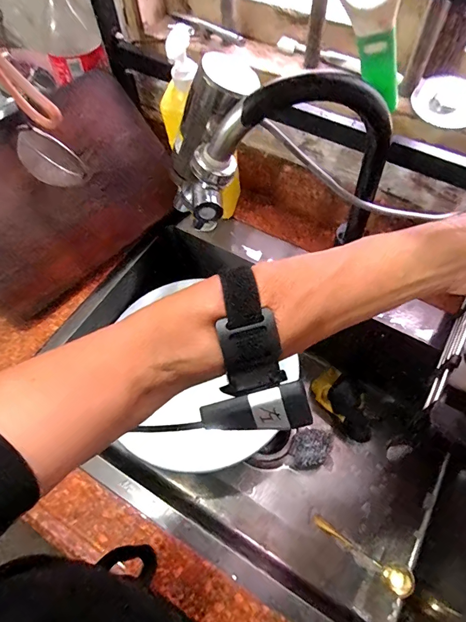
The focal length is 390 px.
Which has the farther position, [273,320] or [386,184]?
[386,184]

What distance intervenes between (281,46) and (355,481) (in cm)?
68.1

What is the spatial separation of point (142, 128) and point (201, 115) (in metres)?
0.392

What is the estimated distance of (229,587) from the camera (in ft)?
1.408

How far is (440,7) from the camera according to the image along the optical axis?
16.54 inches

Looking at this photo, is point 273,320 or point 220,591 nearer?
point 273,320

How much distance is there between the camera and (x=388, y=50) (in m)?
0.323

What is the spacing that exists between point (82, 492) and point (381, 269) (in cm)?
43.9

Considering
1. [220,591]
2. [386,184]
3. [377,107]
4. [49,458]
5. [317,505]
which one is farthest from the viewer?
[317,505]

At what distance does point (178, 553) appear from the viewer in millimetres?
447

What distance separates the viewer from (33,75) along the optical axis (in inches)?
28.22

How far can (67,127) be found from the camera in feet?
1.897

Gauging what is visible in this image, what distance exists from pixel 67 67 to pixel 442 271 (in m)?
0.624

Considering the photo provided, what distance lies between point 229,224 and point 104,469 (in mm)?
442

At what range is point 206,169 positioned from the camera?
36.8 centimetres

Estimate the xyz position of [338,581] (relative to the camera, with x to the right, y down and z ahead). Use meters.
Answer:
(0.159, 0.407, 0.591)

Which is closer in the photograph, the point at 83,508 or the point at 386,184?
the point at 83,508

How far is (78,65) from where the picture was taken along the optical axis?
59.0 cm

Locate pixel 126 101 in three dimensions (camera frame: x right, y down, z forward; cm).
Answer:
(-18.3, -35.9, 67.3)

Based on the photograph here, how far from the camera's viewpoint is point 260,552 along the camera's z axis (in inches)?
24.24

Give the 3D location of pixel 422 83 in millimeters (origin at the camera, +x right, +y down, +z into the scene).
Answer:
(238, -285, 492)

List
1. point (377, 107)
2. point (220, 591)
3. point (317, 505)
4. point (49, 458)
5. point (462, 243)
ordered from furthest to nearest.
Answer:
point (317, 505) → point (220, 591) → point (377, 107) → point (462, 243) → point (49, 458)

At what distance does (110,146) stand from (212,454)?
52.7 centimetres
